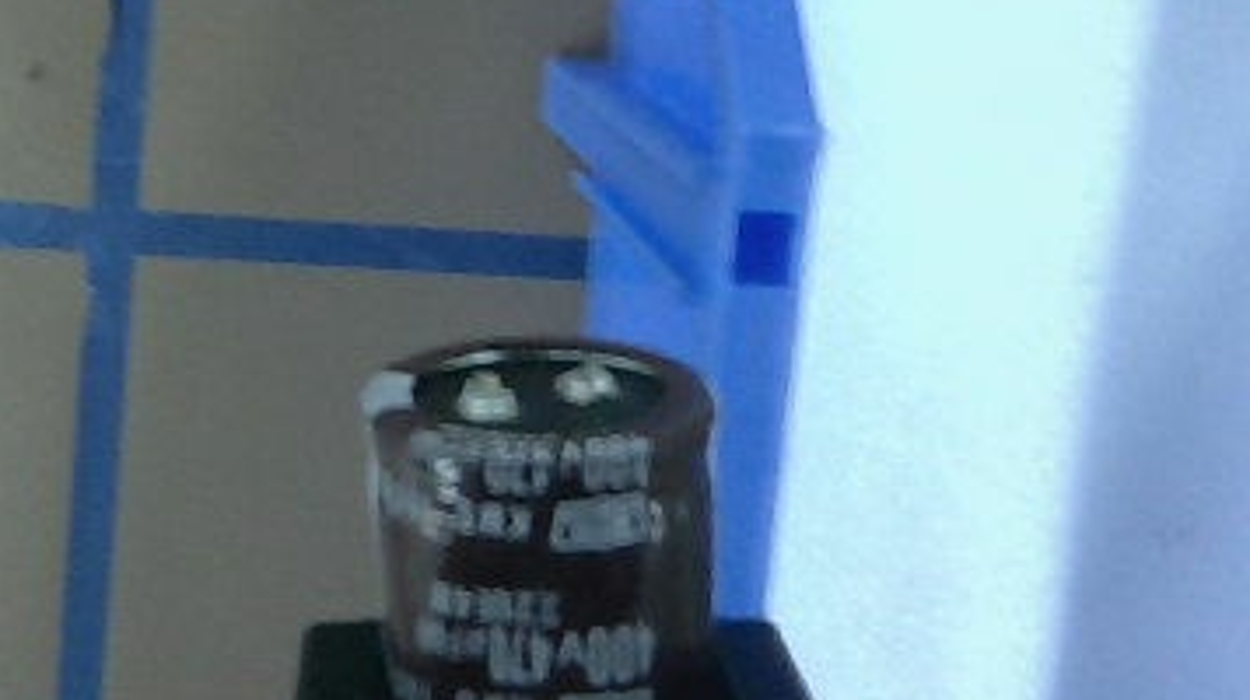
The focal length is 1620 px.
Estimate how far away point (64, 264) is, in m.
0.341
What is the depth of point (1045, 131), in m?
0.345
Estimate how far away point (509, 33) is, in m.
0.341
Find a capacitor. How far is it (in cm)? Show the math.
Location: (537, 463)
Opposite edges: (386, 651), (702, 651)
Size in the image = 702 - 386 = 316 px
Physical size ≈ 2.7 cm
Distance = focal length · physical size / size in the image = 1620 · 2.7 / 316 = 13.8 cm
